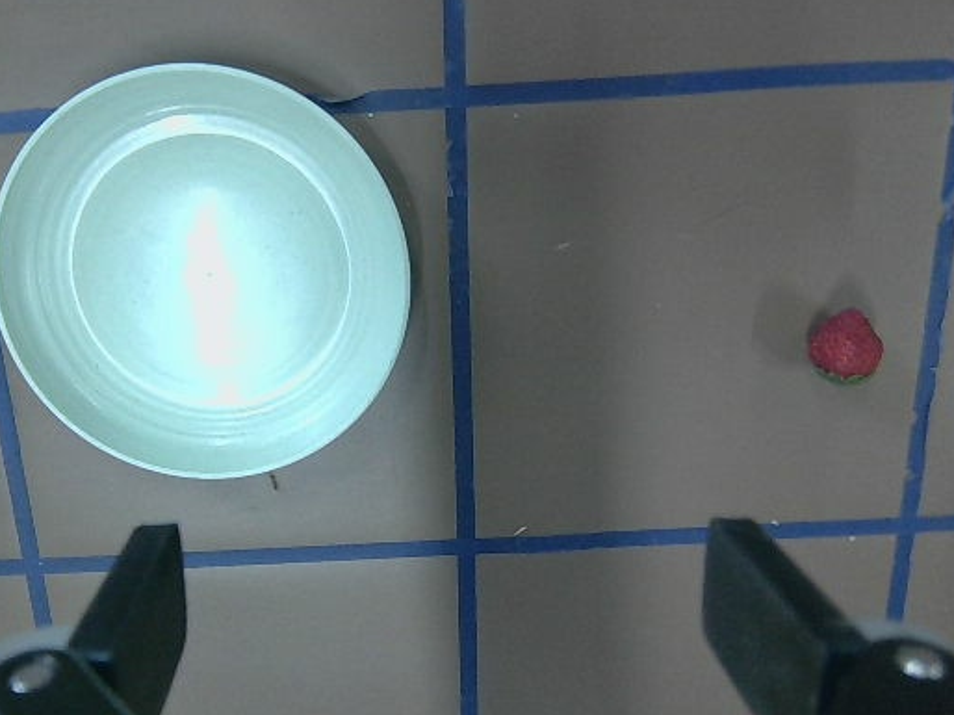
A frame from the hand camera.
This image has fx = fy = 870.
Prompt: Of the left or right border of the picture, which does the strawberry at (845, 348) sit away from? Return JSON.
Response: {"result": "left"}

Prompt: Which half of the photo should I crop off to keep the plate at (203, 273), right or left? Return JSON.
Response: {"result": "right"}

